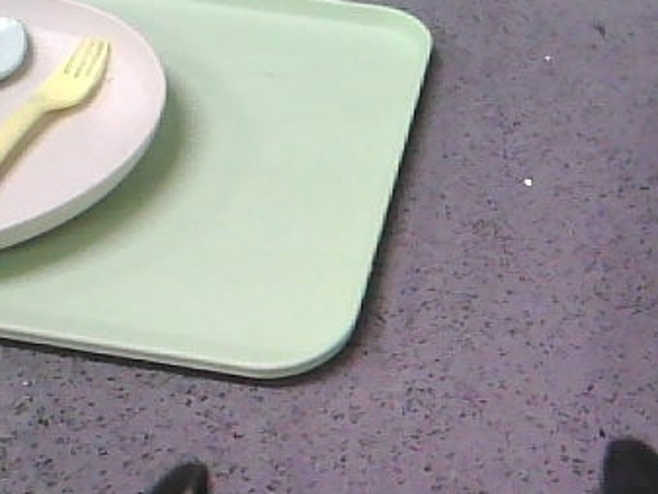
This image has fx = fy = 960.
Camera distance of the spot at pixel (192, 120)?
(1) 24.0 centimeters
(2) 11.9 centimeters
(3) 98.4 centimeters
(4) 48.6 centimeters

4

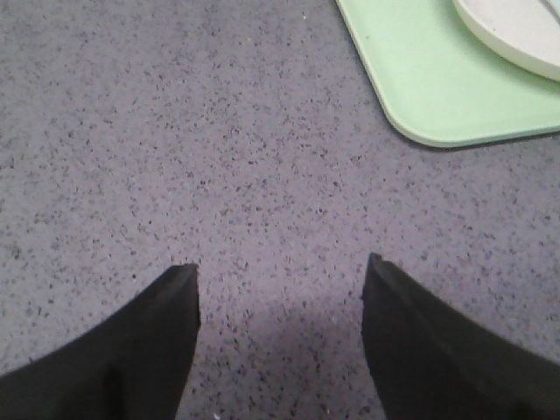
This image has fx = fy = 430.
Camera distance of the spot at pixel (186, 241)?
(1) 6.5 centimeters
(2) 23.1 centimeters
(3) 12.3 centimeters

2

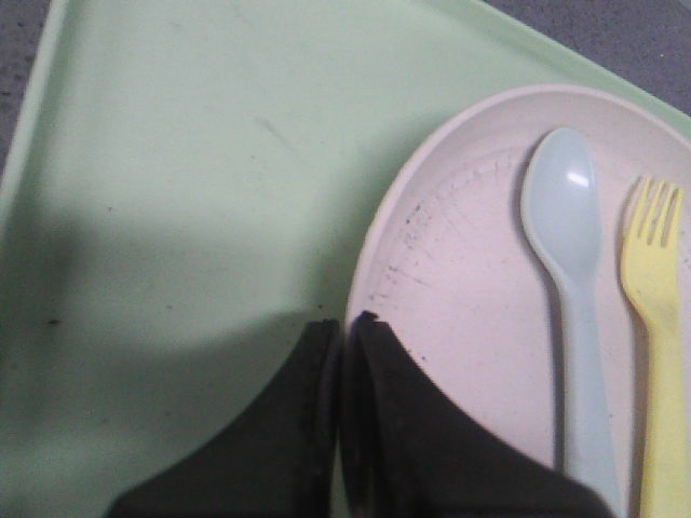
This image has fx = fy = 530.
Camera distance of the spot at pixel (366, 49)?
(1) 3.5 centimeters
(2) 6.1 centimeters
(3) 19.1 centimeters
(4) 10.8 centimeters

3

